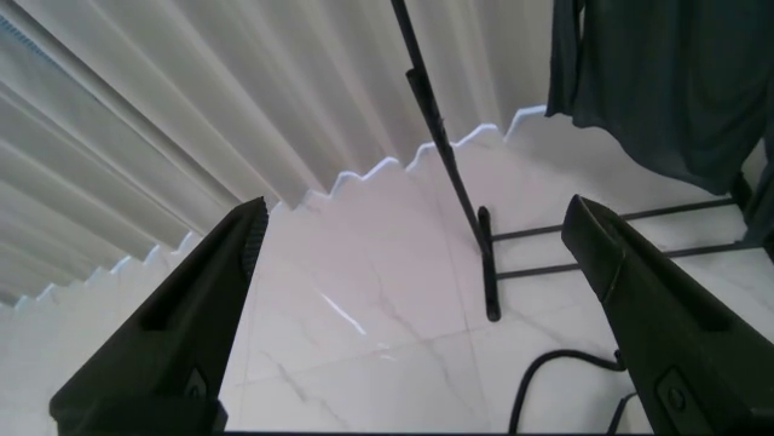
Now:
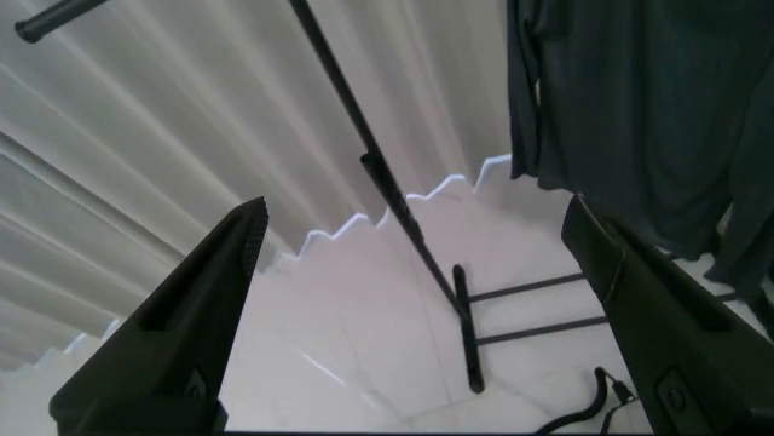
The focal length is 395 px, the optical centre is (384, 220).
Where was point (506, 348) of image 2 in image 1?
[524, 283]
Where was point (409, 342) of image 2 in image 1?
[432, 274]
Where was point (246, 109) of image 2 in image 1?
[291, 40]
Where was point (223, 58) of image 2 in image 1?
out of view
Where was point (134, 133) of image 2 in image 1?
[186, 58]
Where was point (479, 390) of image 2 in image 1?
[496, 319]
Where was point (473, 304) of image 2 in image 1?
[495, 243]
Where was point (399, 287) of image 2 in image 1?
[425, 226]
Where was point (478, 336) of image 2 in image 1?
[498, 271]
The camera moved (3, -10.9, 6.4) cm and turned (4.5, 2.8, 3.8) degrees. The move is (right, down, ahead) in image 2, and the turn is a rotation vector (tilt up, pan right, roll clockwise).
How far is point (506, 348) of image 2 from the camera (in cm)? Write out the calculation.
Match in image 1: (524, 283)
Lens distortion: small
With the camera's turn undone = (524, 283) rotated by (-4.5, -2.8, -3.8) degrees = (509, 305)
Parallax in y = 305 - 348 = -43 px
Pixels from centre = 305 - 220 = 85 px
Depth = (focal length × move down - pixels from centre × move ahead) / parallax = (395 × (-10.9) - 85 × 6.4) / (-43) = (-4305.5 - 544) / (-43) = -4849.5 / (-43) = 112.8 cm
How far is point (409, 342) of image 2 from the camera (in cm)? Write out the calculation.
Match in image 1: (432, 274)
Lens distortion: small
With the camera's turn undone = (432, 274) rotated by (-4.5, -2.8, -3.8) degrees = (418, 303)
Parallax in y = 303 - 342 = -39 px
Pixels from centre = 303 - 220 = 83 px
Depth = (focal length × move down - pixels from centre × move ahead) / parallax = (395 × (-10.9) - 83 × 6.4) / (-39) = (-4305.5 - 531.2) / (-39) = -4836.7 / (-39) = 124.0 cm
